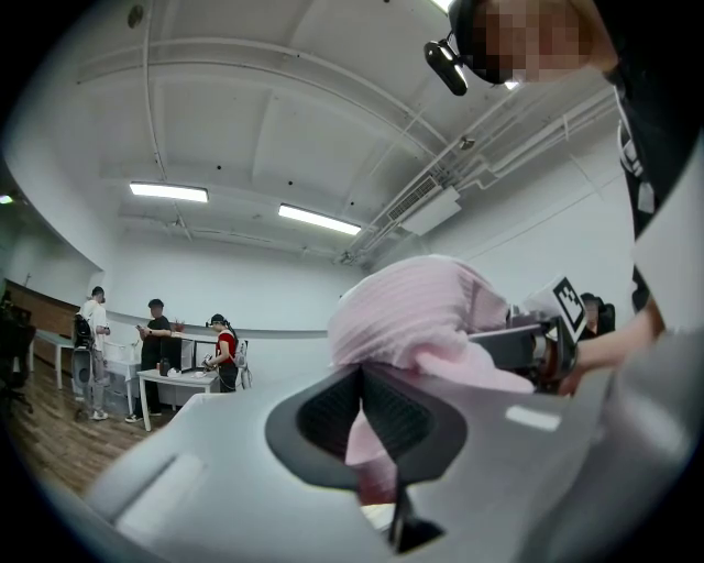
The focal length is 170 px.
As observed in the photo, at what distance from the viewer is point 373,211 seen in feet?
9.30

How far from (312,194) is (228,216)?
59.84 inches

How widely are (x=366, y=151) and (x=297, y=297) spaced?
2.63 meters

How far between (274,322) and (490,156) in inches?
158.88

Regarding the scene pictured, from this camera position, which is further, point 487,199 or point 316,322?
point 316,322

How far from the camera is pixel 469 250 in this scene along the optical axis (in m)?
2.12

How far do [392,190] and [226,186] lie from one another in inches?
95.18

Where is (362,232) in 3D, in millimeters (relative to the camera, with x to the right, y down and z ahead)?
(124, -833, 2756)

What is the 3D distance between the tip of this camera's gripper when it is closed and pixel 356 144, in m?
2.37

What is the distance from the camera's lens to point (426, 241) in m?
2.80

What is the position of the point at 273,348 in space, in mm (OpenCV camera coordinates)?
(-1395, 1141, 2558)

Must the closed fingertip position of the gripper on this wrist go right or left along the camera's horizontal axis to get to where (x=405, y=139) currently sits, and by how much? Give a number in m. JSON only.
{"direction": "right", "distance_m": 0.591}

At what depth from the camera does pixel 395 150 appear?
5.861 feet

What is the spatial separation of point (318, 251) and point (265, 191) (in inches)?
63.35

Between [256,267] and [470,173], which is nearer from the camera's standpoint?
[470,173]

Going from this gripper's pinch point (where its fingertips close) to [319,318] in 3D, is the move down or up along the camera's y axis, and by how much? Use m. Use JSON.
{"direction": "down", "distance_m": 0.661}

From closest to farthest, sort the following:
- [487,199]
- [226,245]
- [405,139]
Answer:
[405,139] < [487,199] < [226,245]

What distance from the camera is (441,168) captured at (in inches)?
70.67

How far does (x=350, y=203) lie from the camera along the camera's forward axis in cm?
256.4

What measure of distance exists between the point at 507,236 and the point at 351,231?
7.074 ft

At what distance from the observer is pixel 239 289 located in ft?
8.30

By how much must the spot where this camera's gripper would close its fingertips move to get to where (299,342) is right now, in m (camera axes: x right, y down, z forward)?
(-1.006, 1.052, 2.702)

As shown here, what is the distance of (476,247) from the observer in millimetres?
2025

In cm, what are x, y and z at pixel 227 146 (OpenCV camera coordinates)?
(-157.3, -166.0, 139.6)

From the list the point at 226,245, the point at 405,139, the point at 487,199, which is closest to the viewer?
the point at 405,139

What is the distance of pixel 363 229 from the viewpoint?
270.5 centimetres

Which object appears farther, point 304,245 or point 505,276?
point 304,245
